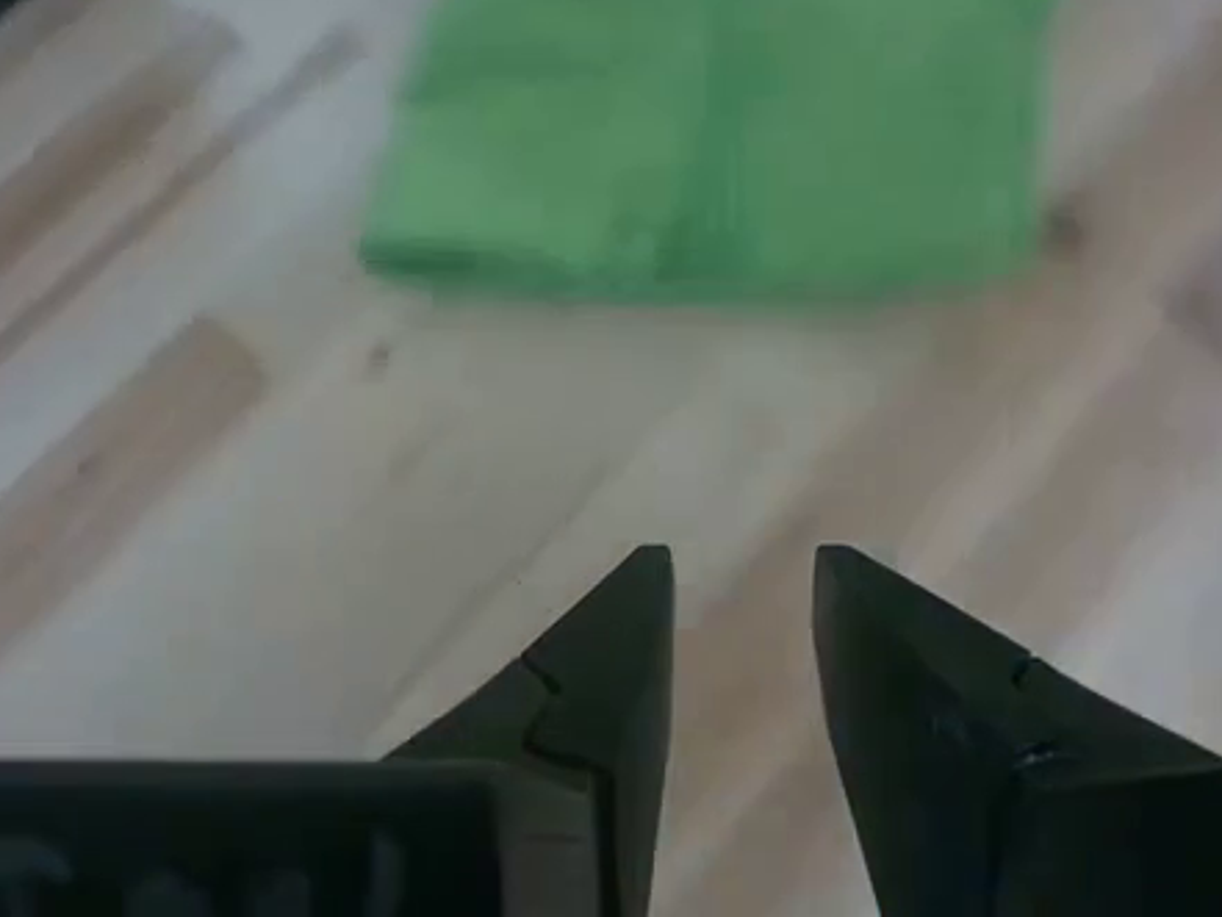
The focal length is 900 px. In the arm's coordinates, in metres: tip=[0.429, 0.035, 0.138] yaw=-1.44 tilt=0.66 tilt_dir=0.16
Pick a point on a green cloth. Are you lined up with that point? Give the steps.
Green cloth: at (719, 114)
Spot straight below the gripper: (708, 644)
Error right in the image ≈ 0.005 m
Error up in the image ≈ 0.169 m
Image right, in the arm's axes = (cos(yaw), sin(yaw)) = (cos(-1.44), sin(-1.44)) = (0.130, -0.991)
Image up, in the arm's axes = (-sin(yaw), cos(yaw)) = (0.991, 0.130)
Move = error right × image right + error up × image up = 0.005 × (0.130, -0.991) + 0.169 × (0.991, 0.130) = (0.168, 0.017) m
Target = tip + move = (0.429, 0.035) + (0.168, 0.017) = (0.597, 0.052) m
Distance to move = √(0.168² + 0.017²) = 0.169 m
Lined up (within 0.02 m)? 0.169 ≥ 0.02, so no
